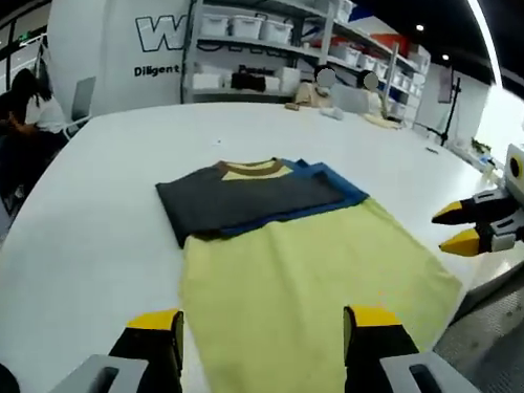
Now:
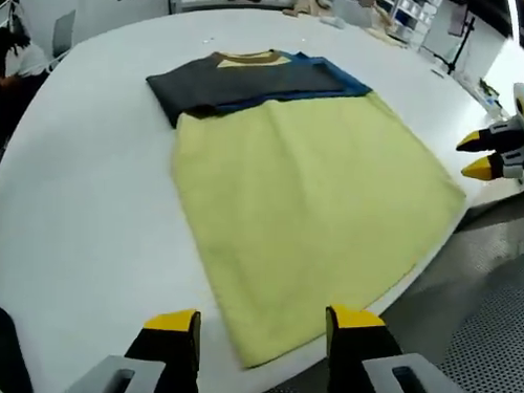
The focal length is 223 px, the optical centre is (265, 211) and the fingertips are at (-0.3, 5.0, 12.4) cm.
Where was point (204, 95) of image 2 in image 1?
[210, 217]
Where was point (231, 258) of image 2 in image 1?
[233, 378]
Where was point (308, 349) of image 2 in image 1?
out of view
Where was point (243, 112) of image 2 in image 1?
[246, 235]
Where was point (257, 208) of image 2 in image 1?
[258, 334]
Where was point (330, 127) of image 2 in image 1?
[328, 246]
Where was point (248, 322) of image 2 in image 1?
out of view
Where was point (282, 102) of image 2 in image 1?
[283, 222]
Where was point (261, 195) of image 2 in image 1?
[262, 322]
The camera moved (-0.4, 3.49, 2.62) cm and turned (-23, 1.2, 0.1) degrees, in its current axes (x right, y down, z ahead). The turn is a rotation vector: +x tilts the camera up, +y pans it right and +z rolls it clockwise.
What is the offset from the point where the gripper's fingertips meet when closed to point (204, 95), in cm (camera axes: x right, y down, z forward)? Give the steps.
Match in image 1: (210, 217)
Lens distortion: too large to triangulate
Estimated depth ≈ 24.0 cm
Right of the camera ≈ -7.5 cm
Down from the camera ≈ -14.2 cm
Offset = (right, down, depth) − fingertips = (-7.5, -14.2, 24.0) − (-0.3, 5.0, 12.4) = (-7.2, -19.2, 11.6) cm
Between the fingers? no
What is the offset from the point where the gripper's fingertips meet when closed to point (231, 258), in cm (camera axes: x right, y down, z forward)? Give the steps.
Match in image 1: (233, 378)
Lens distortion: too large to triangulate
Estimated depth ≈ 15.8 cm
Right of the camera = (x − centre x) × depth / focal length = (231 − 265) × 15.8 / 223 = -2.4 cm
Down from the camera = (y − centre y) × depth / focal length = (258 − 211) × 15.8 / 223 = 3.3 cm
Offset = (right, down, depth) − fingertips = (-2.4, 3.3, 15.8) − (-0.3, 5.0, 12.4) = (-2.1, -1.7, 3.4) cm
Between the fingers? no
